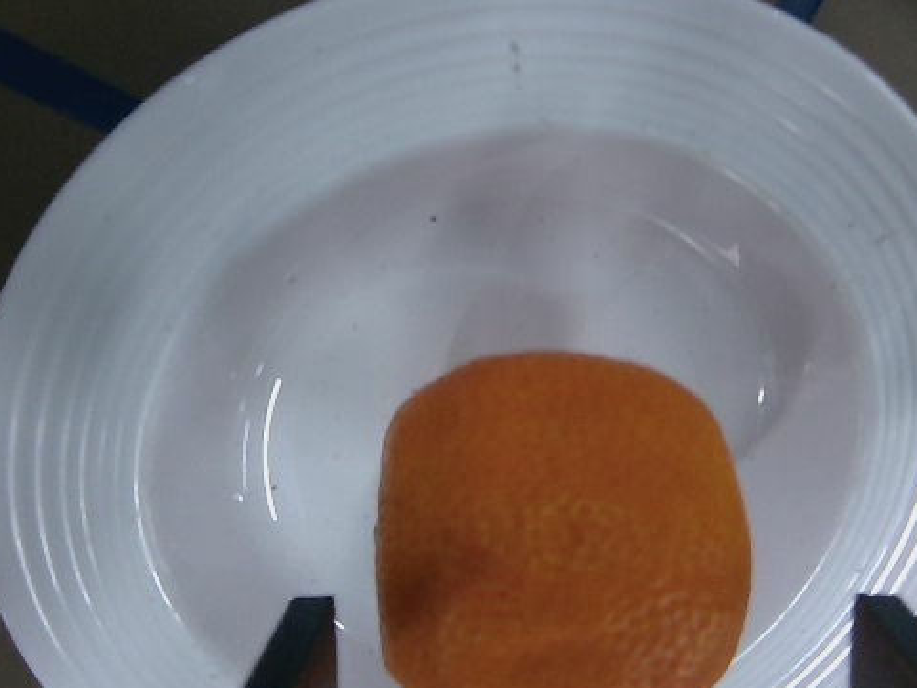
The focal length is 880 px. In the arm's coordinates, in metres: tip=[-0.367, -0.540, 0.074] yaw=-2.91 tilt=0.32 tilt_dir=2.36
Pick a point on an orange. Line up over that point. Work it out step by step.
Orange: pixel (560, 545)
Spot straight below the gripper: (583, 619)
Offset right in the image ≈ -0.002 m
Offset up in the image ≈ 0.012 m
Image right, in the arm's axes = (cos(yaw), sin(yaw)) = (cos(-2.91), sin(-2.91)) = (-0.973, -0.230)
Image up, in the arm's axes = (-sin(yaw), cos(yaw)) = (0.230, -0.973)
Move = offset right × image right + offset up × image up = -0.002 × (-0.973, -0.230) + 0.012 × (0.230, -0.973) = (0.005, -0.011) m
Goal = tip + move = (-0.367, -0.540) + (0.005, -0.011) = (-0.362, -0.551) m
Distance to move = √(0.005² + (-0.011)²) = 0.012 m
Lined up already (within 0.02 m)? 0.012 < 0.02, so yes
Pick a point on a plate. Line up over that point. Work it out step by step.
Plate: pixel (113, 285)
Spot straight below the gripper: (583, 619)
Offset right in the image ≈ -0.082 m
Offset up in the image ≈ 0.055 m
Image right, in the arm's axes = (cos(yaw), sin(yaw)) = (cos(-2.91), sin(-2.91)) = (-0.973, -0.230)
Image up, in the arm's axes = (-sin(yaw), cos(yaw)) = (0.230, -0.973)
Move = offset right × image right + offset up × image up = -0.082 × (-0.973, -0.230) + 0.055 × (0.230, -0.973) = (0.092, -0.035) m
Goal = tip + move = (-0.367, -0.540) + (0.092, -0.035) = (-0.275, -0.575) m
Distance to move = √(0.092² + (-0.035)²) = 0.098 m
Lined up already (within 0.02 m)? 0.098 ≥ 0.02, so no
